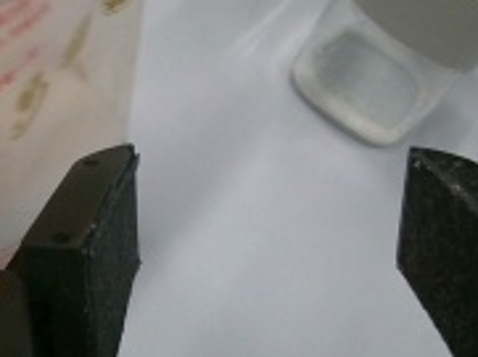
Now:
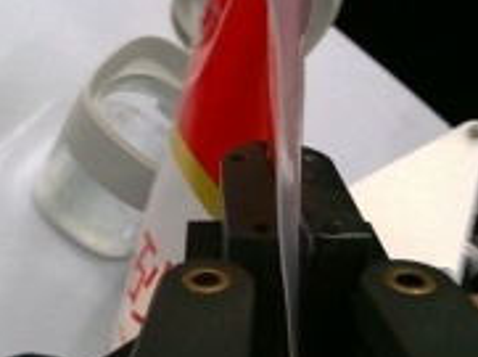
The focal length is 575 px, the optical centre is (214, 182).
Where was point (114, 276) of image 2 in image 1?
[385, 165]
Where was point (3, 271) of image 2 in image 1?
[269, 152]
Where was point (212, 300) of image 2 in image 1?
on the gripper
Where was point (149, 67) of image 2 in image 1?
out of view
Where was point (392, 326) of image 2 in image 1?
on the gripper
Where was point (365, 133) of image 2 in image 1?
out of view
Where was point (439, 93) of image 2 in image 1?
out of view
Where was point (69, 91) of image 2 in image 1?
out of view
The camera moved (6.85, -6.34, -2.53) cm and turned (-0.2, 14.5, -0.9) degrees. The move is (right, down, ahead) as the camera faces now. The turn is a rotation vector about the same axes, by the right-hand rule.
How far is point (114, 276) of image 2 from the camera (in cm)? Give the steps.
Same point in image 1: (385, 165)
Lens distortion: small
With the camera's turn undone = (385, 165) rotated by (0.2, -14.5, 0.9) degrees = (235, 165)
Disparity in x = 235 − 114 = 121 px
Pixels from centre = 235 − 214 = 21 px
Depth = (focal length × move right − pixels from centre × move ahead) ÷ disparity = (575 × 6.85 − 21 × (-2.53)) ÷ 121 = (3938.75 − (-53.13)) ÷ 121 = 3991.88 ÷ 121 = 33.0 cm
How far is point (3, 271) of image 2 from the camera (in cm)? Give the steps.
Same point in image 1: (269, 152)
Lens distortion: small
With the camera's turn undone = (269, 152) rotated by (0.2, -14.5, 0.9) degrees = (123, 149)
Disparity in y = 149 − 271 = -122 px
Pixels from centre = 149 − 182 = -33 px
Depth = (focal length × move down − pixels from centre × move ahead) ÷ disparity = (575 × (-6.34) − (-33) × (-2.53)) ÷ (-122) = (-3645.5 − 83.49) ÷ (-122) = -3728.99 ÷ (-122) = 30.6 cm
